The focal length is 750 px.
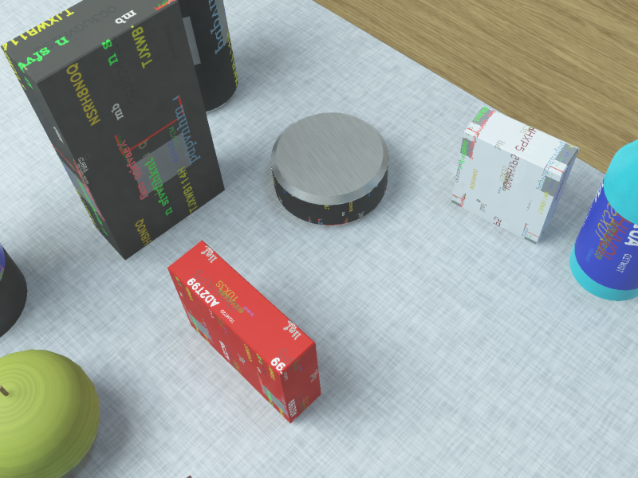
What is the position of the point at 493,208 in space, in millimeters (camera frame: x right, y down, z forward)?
(122, -22, 526)

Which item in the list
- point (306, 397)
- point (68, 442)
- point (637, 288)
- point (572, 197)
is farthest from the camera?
point (572, 197)

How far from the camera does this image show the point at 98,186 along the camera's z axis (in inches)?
18.42

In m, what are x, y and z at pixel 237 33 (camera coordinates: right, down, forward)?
(-0.072, -0.181, 0.661)

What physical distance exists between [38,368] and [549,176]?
1.064 ft

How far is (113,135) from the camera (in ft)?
1.474

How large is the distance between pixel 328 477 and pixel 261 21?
405 millimetres

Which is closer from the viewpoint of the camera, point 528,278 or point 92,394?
point 92,394

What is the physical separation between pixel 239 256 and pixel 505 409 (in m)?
0.207

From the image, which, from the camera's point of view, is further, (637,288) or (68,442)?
(637,288)

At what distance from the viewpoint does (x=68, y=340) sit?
504mm

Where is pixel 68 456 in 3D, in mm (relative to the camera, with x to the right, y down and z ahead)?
(-140, 121, 418)

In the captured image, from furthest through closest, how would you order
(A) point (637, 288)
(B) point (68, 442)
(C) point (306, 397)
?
(A) point (637, 288) → (C) point (306, 397) → (B) point (68, 442)

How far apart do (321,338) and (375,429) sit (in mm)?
71

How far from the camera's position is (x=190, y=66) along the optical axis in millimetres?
457

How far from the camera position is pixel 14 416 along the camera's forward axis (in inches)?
15.84

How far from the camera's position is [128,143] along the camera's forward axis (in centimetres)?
46.3

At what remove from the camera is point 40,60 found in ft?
1.299

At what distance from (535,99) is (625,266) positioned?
122.7cm

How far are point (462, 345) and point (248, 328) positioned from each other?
0.501 feet

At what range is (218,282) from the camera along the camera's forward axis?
0.433 meters

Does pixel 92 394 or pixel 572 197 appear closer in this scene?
pixel 92 394

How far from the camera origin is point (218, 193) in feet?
1.849
